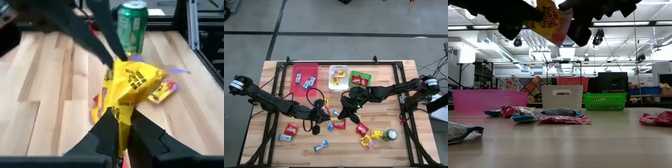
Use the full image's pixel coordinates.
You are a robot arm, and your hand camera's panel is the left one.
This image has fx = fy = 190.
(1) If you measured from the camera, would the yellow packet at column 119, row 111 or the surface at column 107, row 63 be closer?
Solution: From the camera's viewpoint, the closer of the yellow packet at column 119, row 111 and the surface at column 107, row 63 is the yellow packet at column 119, row 111.
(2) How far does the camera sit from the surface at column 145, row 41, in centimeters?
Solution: The camera sees the surface at column 145, row 41 at a depth of 54.2 cm.
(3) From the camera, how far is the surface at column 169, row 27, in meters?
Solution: The camera is separated from the surface at column 169, row 27 by 0.597 m.
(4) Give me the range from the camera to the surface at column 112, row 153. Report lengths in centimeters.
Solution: The depth of the surface at column 112, row 153 is 6.0 cm.
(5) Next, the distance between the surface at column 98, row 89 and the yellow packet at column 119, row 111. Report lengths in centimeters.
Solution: The estimated distance from the yellow packet at column 119, row 111 to the surface at column 98, row 89 is 29.7 cm.
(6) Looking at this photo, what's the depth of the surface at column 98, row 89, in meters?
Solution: The surface at column 98, row 89 lies at roughly 0.383 m from the camera.
